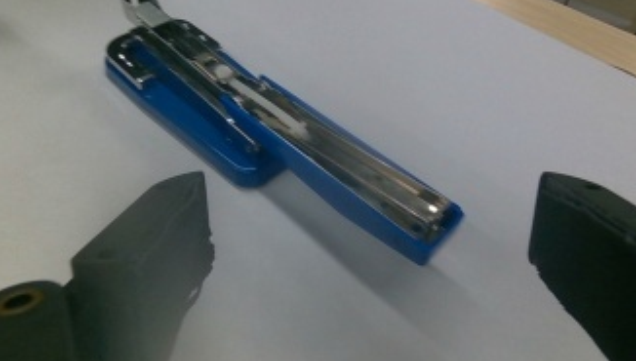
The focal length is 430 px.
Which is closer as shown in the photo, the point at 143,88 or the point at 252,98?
the point at 252,98

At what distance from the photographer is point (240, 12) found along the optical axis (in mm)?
298

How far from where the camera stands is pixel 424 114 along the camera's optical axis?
0.773ft

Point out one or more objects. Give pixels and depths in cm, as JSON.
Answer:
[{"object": "stapler", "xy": [279, 135], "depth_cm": 17.6}]

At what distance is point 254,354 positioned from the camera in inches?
5.96

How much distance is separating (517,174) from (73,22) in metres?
0.291

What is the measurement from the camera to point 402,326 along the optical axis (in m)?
0.159

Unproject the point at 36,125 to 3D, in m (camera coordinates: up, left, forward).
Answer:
(0.028, 0.144, 0.219)

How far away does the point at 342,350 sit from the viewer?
0.153m

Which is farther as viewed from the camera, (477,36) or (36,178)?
(477,36)

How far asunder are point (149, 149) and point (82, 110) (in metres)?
0.050

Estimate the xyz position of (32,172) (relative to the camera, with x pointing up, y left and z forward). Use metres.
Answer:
(0.004, 0.133, 0.200)

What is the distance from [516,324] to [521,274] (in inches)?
0.90

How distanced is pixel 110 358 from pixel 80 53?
0.246 meters

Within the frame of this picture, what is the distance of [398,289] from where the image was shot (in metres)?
0.168

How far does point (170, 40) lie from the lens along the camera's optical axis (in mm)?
217

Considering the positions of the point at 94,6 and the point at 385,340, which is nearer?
the point at 385,340

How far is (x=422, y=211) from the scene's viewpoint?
14.4 cm
